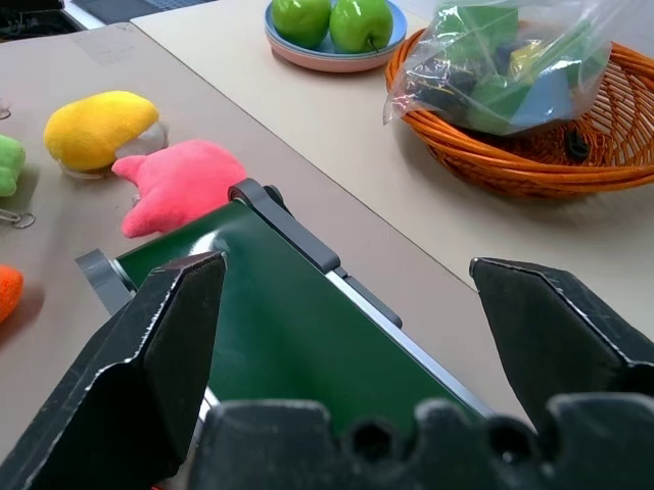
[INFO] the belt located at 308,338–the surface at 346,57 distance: 0.39 m.
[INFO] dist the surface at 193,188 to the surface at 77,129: 0.13 m.
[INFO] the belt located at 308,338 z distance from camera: 0.20 m.
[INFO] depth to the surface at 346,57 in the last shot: 0.48 m.
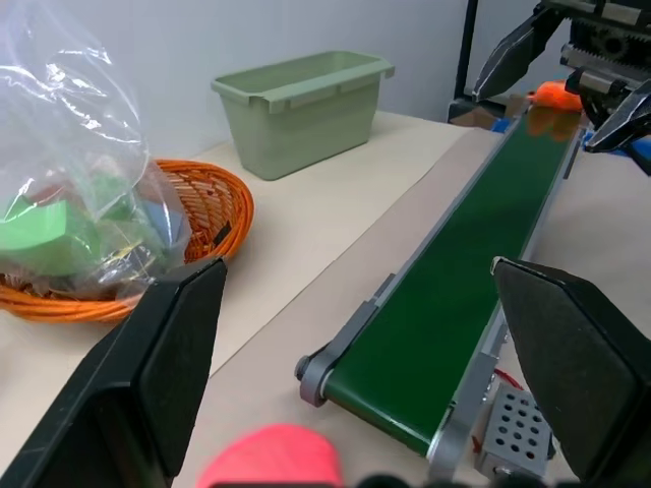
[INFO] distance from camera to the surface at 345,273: 0.45 m.
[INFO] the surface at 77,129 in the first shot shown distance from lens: 0.34 m.
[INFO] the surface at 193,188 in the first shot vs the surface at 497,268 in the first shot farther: The surface at 193,188 in the first shot.
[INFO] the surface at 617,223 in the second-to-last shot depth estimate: 0.35 m.
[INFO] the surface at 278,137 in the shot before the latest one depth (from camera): 0.42 m.
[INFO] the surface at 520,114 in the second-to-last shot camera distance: 0.33 m.
